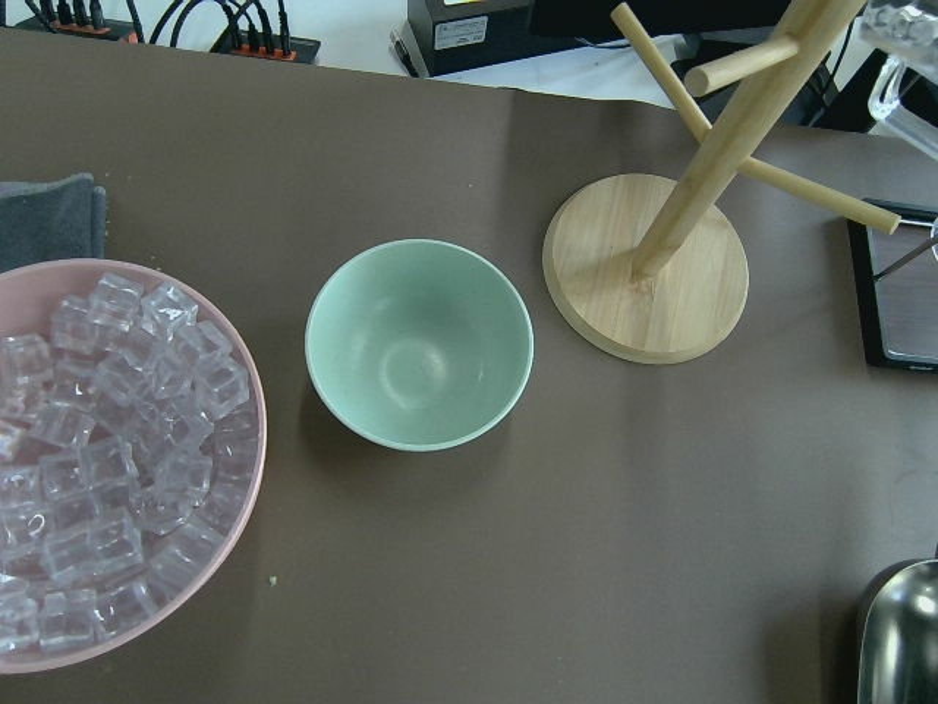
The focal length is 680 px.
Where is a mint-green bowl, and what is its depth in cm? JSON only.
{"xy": [418, 345], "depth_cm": 44.7}
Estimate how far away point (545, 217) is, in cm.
50.7
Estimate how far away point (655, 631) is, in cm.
40.8
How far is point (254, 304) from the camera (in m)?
0.461
